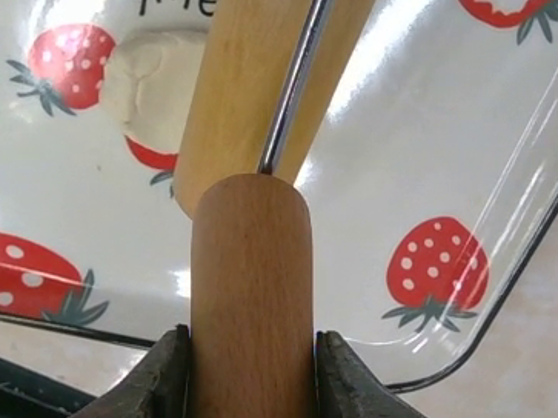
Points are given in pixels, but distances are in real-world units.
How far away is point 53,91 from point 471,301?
21.2 centimetres

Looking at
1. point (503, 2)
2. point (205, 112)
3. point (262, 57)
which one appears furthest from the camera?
point (503, 2)

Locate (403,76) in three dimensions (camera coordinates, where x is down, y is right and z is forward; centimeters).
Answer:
(-5.1, 4.8, 26.1)

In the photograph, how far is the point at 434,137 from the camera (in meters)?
0.28

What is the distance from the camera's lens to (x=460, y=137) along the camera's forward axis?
276 mm

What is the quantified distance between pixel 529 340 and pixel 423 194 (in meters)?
0.11

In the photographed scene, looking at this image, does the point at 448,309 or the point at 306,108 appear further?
the point at 448,309

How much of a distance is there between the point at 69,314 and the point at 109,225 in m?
0.05

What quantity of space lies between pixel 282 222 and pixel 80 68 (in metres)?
0.15

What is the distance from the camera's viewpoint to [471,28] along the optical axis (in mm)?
252

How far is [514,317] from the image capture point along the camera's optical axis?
330mm

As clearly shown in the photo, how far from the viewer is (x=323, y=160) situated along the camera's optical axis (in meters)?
0.28

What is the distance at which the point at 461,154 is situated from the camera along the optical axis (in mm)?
281

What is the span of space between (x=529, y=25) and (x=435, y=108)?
0.04 m

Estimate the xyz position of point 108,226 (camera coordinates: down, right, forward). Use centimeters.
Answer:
(0.8, -7.6, 29.4)

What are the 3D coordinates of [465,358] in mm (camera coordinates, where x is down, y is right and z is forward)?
(79, 97, 344)

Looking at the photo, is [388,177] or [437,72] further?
[388,177]

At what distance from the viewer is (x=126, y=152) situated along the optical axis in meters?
0.28

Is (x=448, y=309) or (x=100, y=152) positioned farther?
(x=448, y=309)

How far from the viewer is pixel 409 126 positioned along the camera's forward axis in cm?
27.3

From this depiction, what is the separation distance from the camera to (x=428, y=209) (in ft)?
0.96

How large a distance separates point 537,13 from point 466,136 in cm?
5.3

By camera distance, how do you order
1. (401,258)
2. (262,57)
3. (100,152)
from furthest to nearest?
1. (401,258)
2. (100,152)
3. (262,57)
